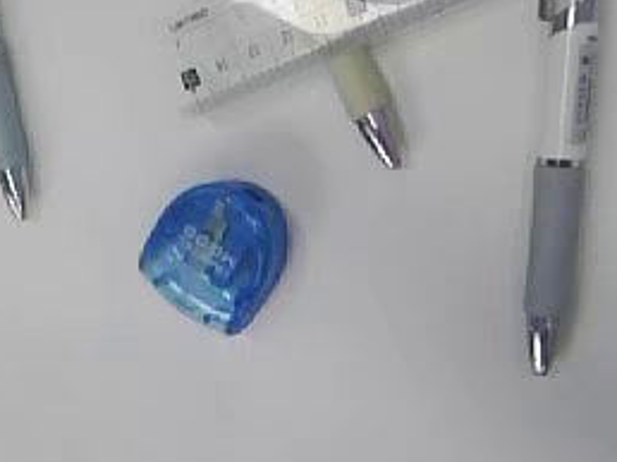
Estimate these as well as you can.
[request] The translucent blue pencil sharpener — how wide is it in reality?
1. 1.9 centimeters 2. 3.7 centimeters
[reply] 2.
